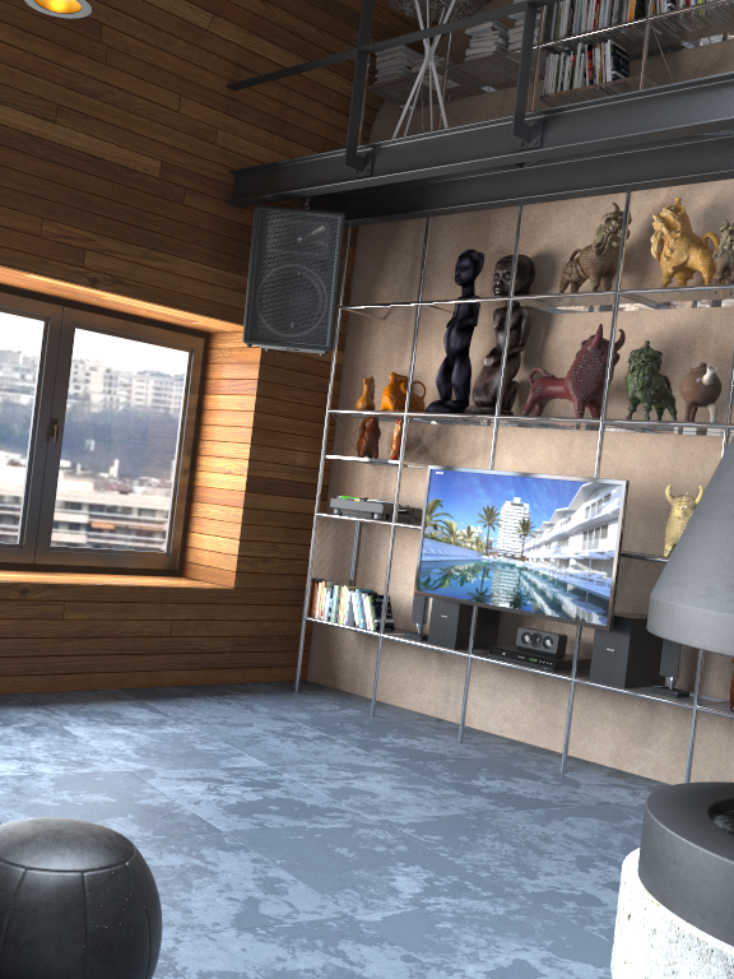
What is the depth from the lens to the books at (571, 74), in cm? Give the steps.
Opposite edges: (572, 54), (568, 89)
Real span across the view ≈ 16.8 cm
Span in pixels = √((572 - 568)² + (89 - 54)²) = 35 px
Focal length ≈ 1130 px
Depth = focal length × real span / span in pixels = 1130 × 16.8 / 35 = 542.4 cm
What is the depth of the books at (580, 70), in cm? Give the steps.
Opposite edges: (583, 48), (579, 88)
Real span across the view ≈ 18.8 cm
Span in pixels = √((583 - 579)² + (88 - 48)²) = 40 px
Depth = focal length × real span / span in pixels = 1130 × 18.8 / 40 = 531.1 cm
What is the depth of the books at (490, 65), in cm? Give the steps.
Opposite edges: (462, 66), (518, 66)
Real span across the view ≈ 28.5 cm
Span in pixels = 518 - 462 = 56 px
Depth = focal length × real span / span in pixels = 1130 × 28.5 / 56 = 575.1 cm
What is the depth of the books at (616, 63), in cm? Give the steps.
Opposite edges: (610, 40), (612, 81)
Real span across the view ≈ 19.0 cm
Span in pixels = √((612 - 610)² + (81 - 40)²) = 41 px
Depth = focal length × real span / span in pixels = 1130 × 19.0 / 41 = 523.7 cm
